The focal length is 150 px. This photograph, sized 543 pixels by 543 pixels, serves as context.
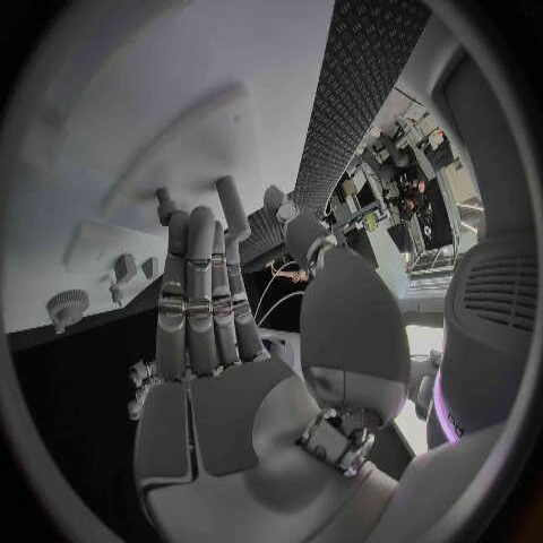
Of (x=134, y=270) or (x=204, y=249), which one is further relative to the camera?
(x=134, y=270)

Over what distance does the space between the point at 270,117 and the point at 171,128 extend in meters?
0.062

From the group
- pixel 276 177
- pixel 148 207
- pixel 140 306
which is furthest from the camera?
pixel 140 306

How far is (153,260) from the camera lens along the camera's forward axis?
0.492ft

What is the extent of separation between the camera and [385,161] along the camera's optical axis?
1671 mm

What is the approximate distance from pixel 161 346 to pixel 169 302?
0.068ft

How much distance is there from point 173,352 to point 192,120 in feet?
0.330

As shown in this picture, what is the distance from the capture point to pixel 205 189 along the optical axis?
11.4cm

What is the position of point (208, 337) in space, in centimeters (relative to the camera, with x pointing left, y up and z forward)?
(3.4, -3.2, 8.3)

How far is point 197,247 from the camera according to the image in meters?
0.084

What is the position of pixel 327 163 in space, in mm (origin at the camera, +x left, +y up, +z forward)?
(-90, 128, 196)

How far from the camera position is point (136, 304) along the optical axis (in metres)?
0.289

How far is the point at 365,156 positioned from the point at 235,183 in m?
2.597

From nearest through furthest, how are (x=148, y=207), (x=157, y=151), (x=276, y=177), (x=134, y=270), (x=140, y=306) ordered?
(x=157, y=151) → (x=148, y=207) → (x=134, y=270) → (x=276, y=177) → (x=140, y=306)

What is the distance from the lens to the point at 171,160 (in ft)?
0.234

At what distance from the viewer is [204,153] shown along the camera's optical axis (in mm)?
82

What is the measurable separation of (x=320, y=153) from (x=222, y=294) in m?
0.175

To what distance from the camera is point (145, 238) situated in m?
0.118

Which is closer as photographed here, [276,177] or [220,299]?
[220,299]

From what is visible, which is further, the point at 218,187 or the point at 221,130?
the point at 218,187

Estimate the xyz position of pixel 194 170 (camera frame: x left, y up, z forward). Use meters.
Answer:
(0.050, 0.055, 0.089)

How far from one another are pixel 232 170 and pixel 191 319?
95 millimetres

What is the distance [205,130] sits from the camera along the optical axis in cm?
6.8
